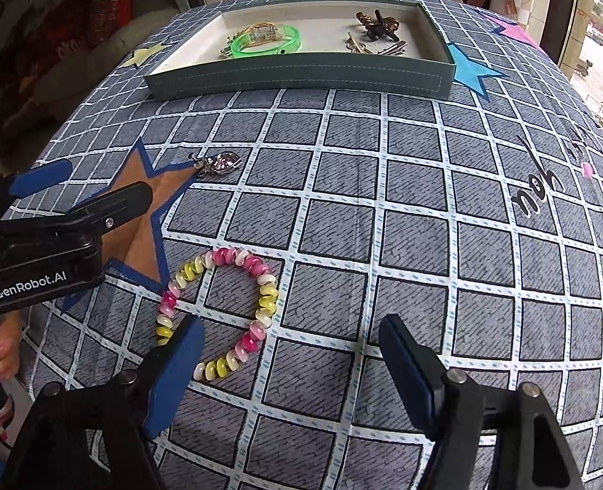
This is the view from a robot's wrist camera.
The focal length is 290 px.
The spot at (341, 32) sits deeper in the scene than the spot at (211, 406), by 14.9 centimeters.
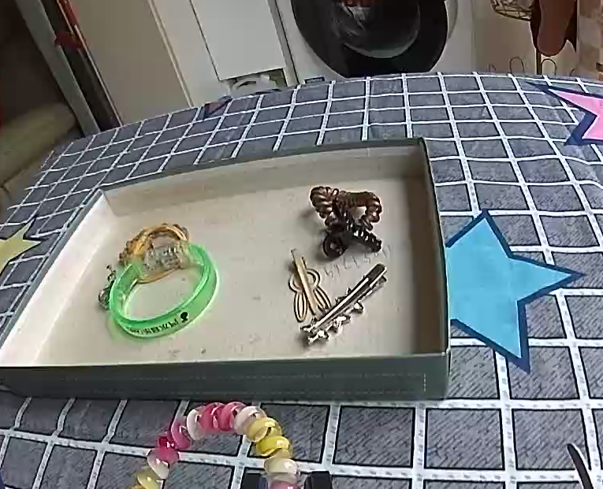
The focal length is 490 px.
The spot at (333, 45) sits deeper in the scene than the spot at (506, 345), by 118.8 centimeters.
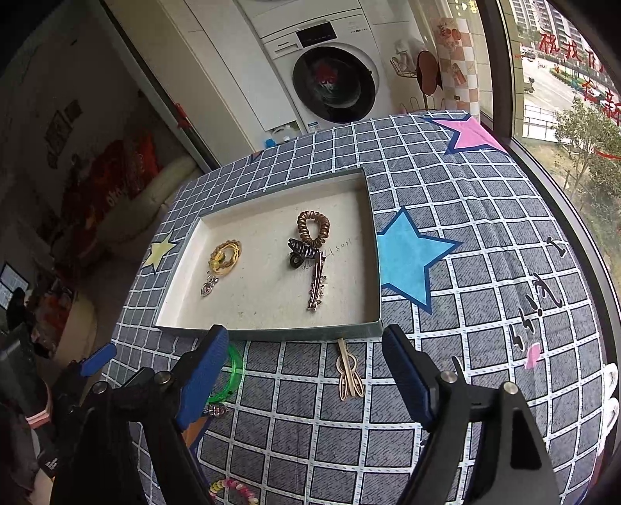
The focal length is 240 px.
The spot at (168, 171) sits deeper in the scene than the spot at (308, 299), by 89.4 centimeters.
